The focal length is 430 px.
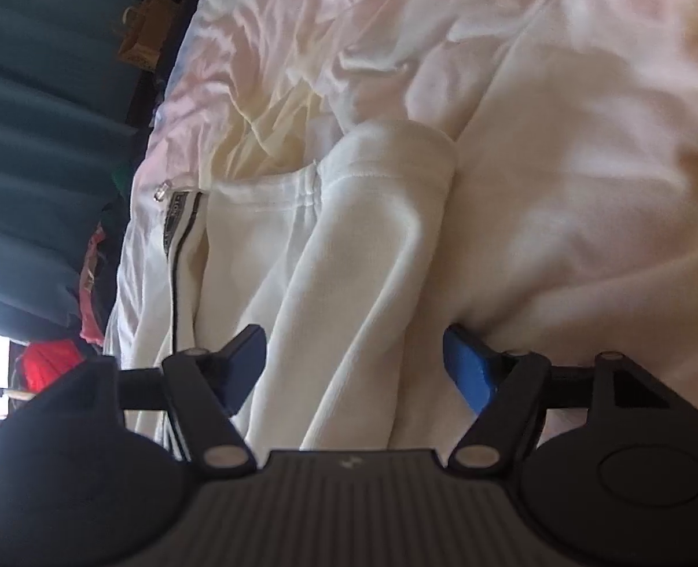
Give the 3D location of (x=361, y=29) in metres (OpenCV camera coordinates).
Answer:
(0.008, -0.159, 0.238)

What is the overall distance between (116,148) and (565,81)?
1754 millimetres

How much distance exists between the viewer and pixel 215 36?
0.518 m

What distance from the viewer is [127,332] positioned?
57.0 cm

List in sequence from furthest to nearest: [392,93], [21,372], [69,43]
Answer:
[69,43]
[21,372]
[392,93]

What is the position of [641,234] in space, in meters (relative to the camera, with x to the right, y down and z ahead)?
(0.083, -0.011, 0.101)

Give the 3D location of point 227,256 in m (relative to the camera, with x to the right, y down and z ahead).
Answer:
(-0.084, -0.018, 0.291)

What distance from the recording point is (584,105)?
0.122m

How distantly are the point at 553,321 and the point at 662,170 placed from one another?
0.186 ft

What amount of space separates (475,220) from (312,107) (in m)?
0.189

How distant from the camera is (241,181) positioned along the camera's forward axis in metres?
0.281

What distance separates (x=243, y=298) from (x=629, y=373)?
0.236m

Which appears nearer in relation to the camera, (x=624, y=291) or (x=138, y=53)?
(x=624, y=291)

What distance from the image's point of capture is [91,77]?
4.557 feet

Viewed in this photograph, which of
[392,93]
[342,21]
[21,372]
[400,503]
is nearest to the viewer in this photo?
[400,503]

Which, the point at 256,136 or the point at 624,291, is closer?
the point at 624,291

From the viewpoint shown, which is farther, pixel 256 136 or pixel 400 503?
pixel 256 136

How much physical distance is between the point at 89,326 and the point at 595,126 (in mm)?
1576

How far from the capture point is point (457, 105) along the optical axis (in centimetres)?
17.7

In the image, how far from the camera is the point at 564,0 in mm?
129

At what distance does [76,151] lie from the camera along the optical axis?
1.398 metres

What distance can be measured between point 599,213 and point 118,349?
0.690m

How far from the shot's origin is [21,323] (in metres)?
1.303
